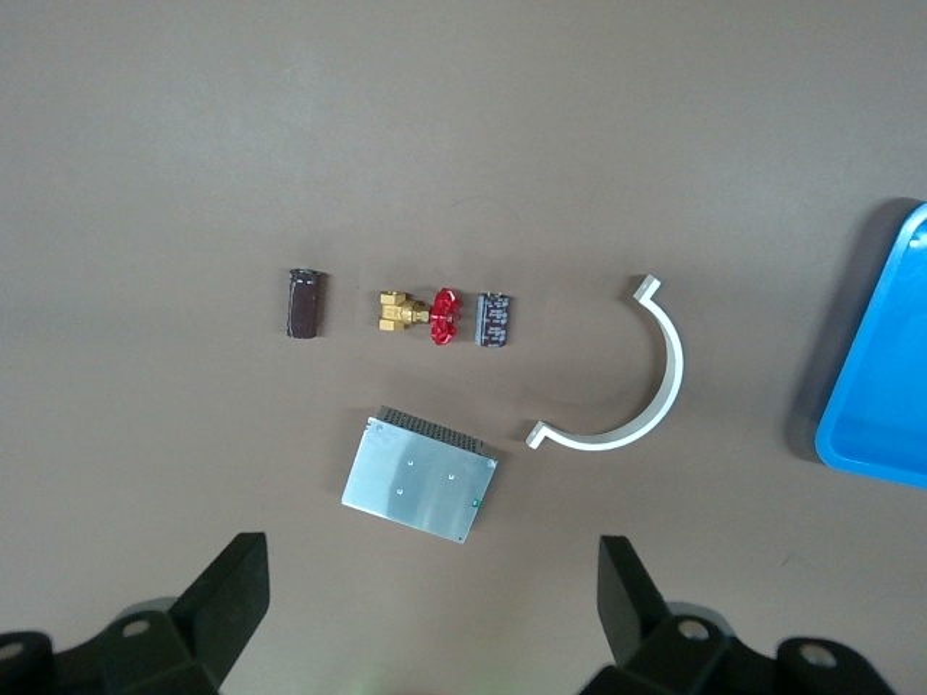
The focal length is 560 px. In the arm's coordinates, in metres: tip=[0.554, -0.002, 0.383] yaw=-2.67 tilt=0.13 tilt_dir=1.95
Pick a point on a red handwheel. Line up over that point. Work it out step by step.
Red handwheel: pixel (445, 312)
Where the gripper would land: (462, 329)
Error right in the image: about -0.014 m
Error up in the image: about 0.023 m
Image right, in the arm's axes = (cos(yaw), sin(yaw)) = (cos(-2.67), sin(-2.67)) = (-0.891, -0.454)
Image up, in the arm's axes = (-sin(yaw), cos(yaw)) = (0.454, -0.891)
Move = error right * image right + error up * image up = -0.014 * (-0.891, -0.454) + 0.023 * (0.454, -0.891) = (0.023, -0.014) m
New position = tip + move = (0.554, -0.002) + (0.023, -0.014) = (0.577, -0.016) m
Length of the move = sqrt(0.023^2 + (-0.014)^2) = 0.027 m
Lined up before moving (within 0.02 m)? 0.027 >= 0.02, so no
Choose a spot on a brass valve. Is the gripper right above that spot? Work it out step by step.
Brass valve: pixel (400, 312)
Where the gripper would land: (462, 329)
Error right in the image: about -0.057 m
Error up in the image: about 0.021 m
Image right, in the arm's axes = (cos(yaw), sin(yaw)) = (cos(-2.67), sin(-2.67)) = (-0.891, -0.454)
Image up, in the arm's axes = (-sin(yaw), cos(yaw)) = (0.454, -0.891)
Move = error right * image right + error up * image up = -0.057 * (-0.891, -0.454) + 0.021 * (0.454, -0.891) = (0.060, 0.007) m
New position = tip + move = (0.554, -0.002) + (0.060, 0.007) = (0.614, 0.005) m
Length of the move = sqrt(0.060^2 + 0.007^2) = 0.060 m
Lined up (within 0.02 m)? 0.060 >= 0.02, so no
